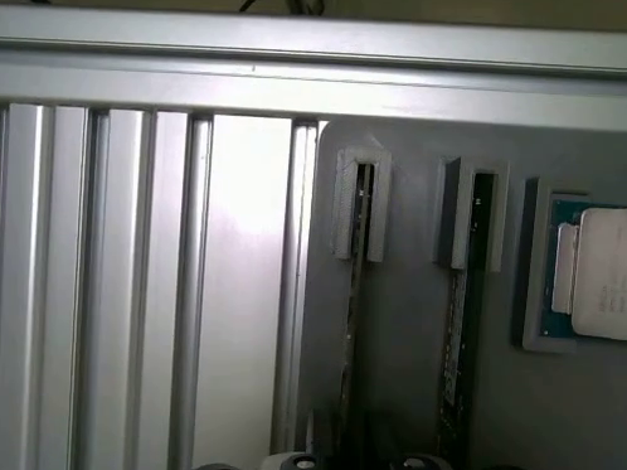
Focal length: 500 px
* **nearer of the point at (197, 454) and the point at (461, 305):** The point at (461, 305)
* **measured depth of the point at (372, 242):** 15.3 cm
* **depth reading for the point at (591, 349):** 17.1 cm
